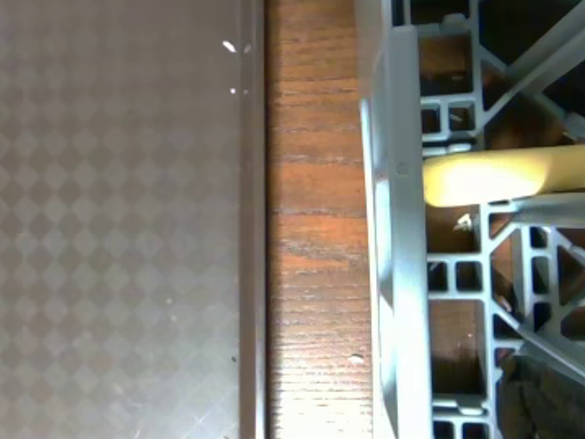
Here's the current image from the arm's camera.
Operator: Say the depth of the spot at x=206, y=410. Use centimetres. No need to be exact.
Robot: Depth: 26 cm.
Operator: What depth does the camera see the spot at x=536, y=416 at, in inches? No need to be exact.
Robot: I'd say 4 in.
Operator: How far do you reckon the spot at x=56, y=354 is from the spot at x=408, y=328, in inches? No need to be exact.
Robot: Straight line: 8 in.
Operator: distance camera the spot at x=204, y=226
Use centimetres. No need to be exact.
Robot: It's about 26 cm away.
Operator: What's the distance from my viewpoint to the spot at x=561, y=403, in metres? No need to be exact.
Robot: About 0.09 m.
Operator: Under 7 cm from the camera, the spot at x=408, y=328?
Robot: Nope.
